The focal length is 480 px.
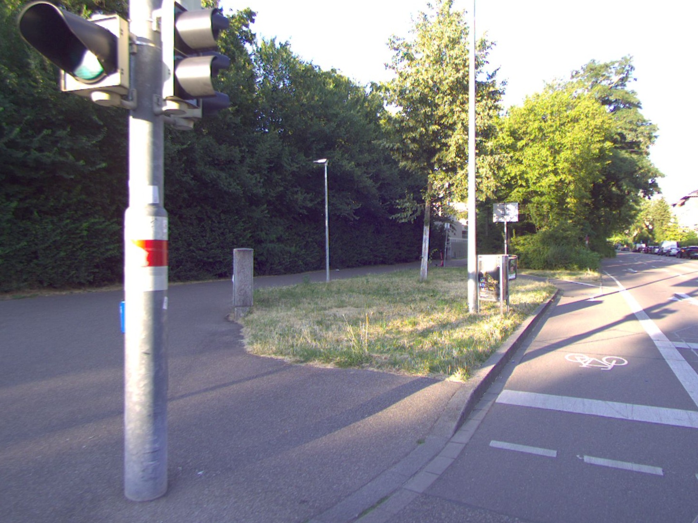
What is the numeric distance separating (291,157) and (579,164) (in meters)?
18.7

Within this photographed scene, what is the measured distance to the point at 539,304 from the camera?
38.6 ft

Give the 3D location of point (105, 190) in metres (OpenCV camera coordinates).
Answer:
(-7.62, -2.15, 15.07)

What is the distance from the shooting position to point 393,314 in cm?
923

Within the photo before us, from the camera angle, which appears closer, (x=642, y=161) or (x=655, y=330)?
(x=655, y=330)

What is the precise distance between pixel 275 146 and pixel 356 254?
11.2 m

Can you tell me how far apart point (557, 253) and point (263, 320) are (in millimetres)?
23663

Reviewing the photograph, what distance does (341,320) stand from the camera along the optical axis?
8.56m

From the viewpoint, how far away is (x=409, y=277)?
63.4ft

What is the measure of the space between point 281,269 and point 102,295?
1037cm

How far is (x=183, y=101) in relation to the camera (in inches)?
111

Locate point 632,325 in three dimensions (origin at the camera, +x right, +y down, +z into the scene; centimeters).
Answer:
(555, 120, 928)

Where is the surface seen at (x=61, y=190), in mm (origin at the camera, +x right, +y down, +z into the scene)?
(-8300, -1961, 13860)

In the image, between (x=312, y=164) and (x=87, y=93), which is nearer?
(x=87, y=93)

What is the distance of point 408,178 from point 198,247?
58.3ft

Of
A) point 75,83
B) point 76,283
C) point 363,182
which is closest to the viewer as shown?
point 75,83

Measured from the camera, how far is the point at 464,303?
9796 mm

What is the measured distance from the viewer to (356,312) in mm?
9372

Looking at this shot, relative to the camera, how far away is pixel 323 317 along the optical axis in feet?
28.6

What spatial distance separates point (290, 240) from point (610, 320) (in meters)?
16.5

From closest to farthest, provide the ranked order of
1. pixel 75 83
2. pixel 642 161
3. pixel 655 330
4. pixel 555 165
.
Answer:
pixel 75 83, pixel 655 330, pixel 555 165, pixel 642 161

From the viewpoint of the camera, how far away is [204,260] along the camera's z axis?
19.3m
